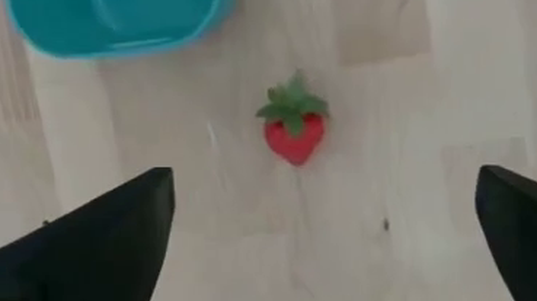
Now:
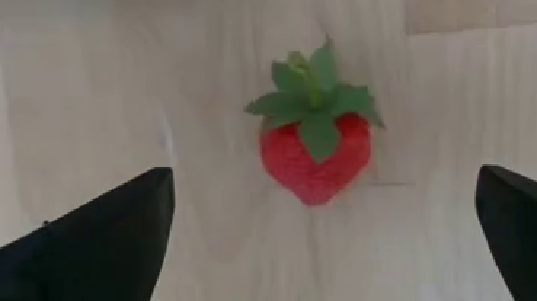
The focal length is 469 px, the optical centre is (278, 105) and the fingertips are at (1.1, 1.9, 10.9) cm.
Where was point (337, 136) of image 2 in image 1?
[304, 126]
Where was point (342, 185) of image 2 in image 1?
[311, 152]
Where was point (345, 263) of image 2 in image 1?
[319, 199]
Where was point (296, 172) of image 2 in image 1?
[285, 147]
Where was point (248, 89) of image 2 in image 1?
[255, 104]
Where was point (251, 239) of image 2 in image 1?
[263, 190]
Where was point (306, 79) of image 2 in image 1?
[286, 96]
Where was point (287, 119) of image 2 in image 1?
[277, 118]
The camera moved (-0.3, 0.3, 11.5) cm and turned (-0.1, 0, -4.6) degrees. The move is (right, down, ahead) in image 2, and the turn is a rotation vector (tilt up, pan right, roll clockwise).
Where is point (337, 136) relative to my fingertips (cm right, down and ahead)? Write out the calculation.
Same point in image 1: (304, 126)
Lens distortion: small
With the camera's turn undone = (304, 126) rotated by (0.1, 0, 4.6) degrees = (302, 127)
Parallax in x = 302 - 337 = -35 px
Pixels from centre = 302 - 278 = 24 px
Depth = (focal length * move right - pixels from centre * move ahead) / parallax = (469 * (-0.3) - 24 * 11.5) / (-35) = (-140.7 - 276) / (-35) = -416.7 / (-35) = 11.9 cm
Right of the camera = (x - centre x) * depth / focal length = (337 - 278) * 11.9 / 469 = 1.5 cm
Down from the camera = (y - centre y) * depth / focal length = (136 - 105) * 11.9 / 469 = 0.8 cm
Offset = (right, down, depth) - fingertips = (1.5, 0.8, 11.9) - (1.1, 1.9, 10.9) = (0.4, -1.1, 1.0) cm
Between the fingers? maybe
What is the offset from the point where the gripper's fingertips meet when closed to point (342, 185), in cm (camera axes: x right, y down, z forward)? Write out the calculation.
Same point in image 1: (311, 152)
Lens distortion: small
With the camera's turn undone = (311, 152) rotated by (0.1, 0, 4.6) degrees = (307, 154)
Parallax in x = 307 - 342 = -35 px
Pixels from centre = 307 - 278 = 29 px
Depth = (focal length * move right - pixels from centre * move ahead) / parallax = (469 * (-0.3) - 29 * 11.5) / (-35) = (-140.7 - 333.5) / (-35) = -474.2 / (-35) = 13.5 cm
Right of the camera = (x - centre x) * depth / focal length = (342 - 278) * 13.5 / 469 = 1.8 cm
Down from the camera = (y - centre y) * depth / focal length = (185 - 105) * 13.5 / 469 = 2.3 cm
Offset = (right, down, depth) - fingertips = (1.8, 2.3, 13.5) - (1.1, 1.9, 10.9) = (0.7, 0.4, 2.6) cm
Between the fingers? no
